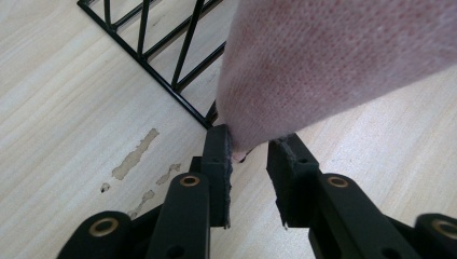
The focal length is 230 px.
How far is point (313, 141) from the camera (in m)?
0.162
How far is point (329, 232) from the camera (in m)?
0.066
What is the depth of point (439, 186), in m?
0.162
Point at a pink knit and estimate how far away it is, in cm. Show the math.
Pixel: (321, 54)
Endpoints: (220, 75), (426, 75)
Apparent span = 426 − 220 = 206 px
Physical span ≈ 5.2 cm
Distance = focal length × physical span / apparent span = 230 × 5.2 / 206 = 5.8 cm
